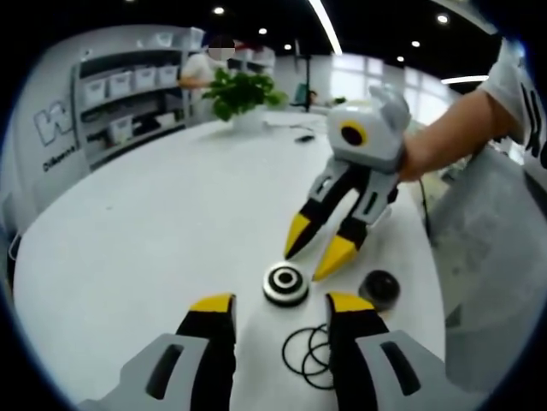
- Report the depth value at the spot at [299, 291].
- Depth: 14 cm.
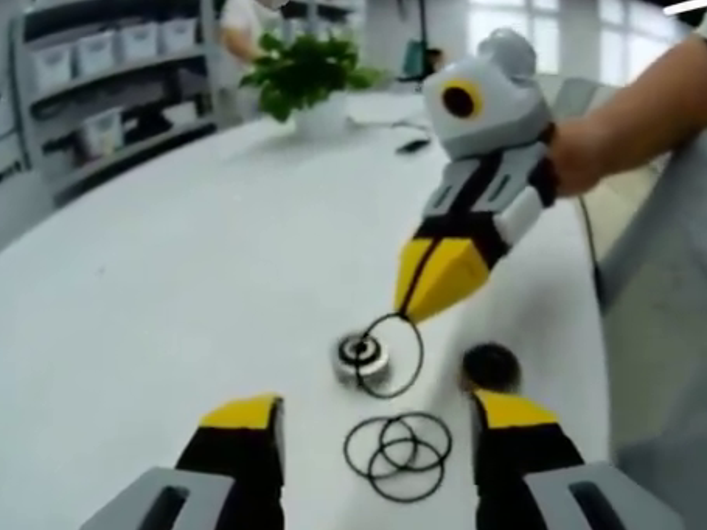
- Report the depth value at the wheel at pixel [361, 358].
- Depth: 22 cm.
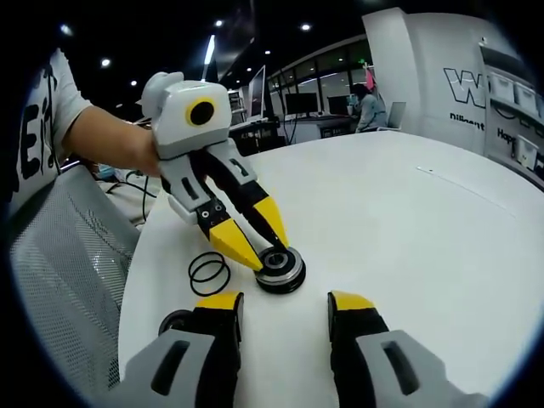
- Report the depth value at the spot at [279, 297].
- Depth: 13 cm.
